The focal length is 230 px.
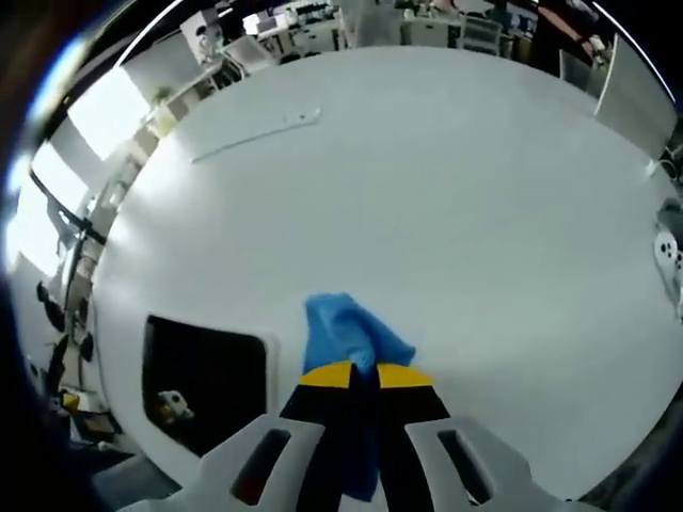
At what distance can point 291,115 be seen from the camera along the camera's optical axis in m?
0.346

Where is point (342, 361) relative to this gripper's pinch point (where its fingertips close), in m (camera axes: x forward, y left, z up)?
(-0.020, 0.017, 0.005)

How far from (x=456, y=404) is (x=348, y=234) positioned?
0.178 m

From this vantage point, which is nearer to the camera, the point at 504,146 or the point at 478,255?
the point at 478,255

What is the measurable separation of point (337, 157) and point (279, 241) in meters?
0.131

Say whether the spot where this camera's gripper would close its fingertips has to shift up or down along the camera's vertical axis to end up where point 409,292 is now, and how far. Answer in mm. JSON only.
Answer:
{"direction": "up", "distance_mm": 30}

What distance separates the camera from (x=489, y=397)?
0.131 meters

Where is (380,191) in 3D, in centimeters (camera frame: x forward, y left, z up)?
(22.8, -2.8, 7.4)

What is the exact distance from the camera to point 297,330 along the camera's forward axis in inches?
7.20

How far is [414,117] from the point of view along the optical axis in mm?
280

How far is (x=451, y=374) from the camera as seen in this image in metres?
0.146

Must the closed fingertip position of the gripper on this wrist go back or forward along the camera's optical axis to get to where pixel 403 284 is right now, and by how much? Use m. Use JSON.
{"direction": "forward", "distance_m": 0.056}

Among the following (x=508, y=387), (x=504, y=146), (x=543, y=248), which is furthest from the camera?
(x=504, y=146)

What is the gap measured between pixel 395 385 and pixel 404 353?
0.122ft

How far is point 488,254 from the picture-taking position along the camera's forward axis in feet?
0.588

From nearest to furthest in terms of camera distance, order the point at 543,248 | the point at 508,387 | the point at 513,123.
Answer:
the point at 508,387 → the point at 543,248 → the point at 513,123

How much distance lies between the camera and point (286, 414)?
0.198 ft

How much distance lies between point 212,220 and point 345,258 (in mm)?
202

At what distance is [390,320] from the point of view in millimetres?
173

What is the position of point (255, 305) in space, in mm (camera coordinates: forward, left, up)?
(199, 94, -42)

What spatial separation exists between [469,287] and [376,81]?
0.449 meters

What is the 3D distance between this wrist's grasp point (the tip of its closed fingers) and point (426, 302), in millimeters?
70

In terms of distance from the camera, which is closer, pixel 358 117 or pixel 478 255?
pixel 478 255

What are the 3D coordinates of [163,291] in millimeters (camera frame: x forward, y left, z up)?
(233, 268, -42)

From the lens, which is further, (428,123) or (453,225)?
(428,123)

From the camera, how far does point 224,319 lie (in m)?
0.198
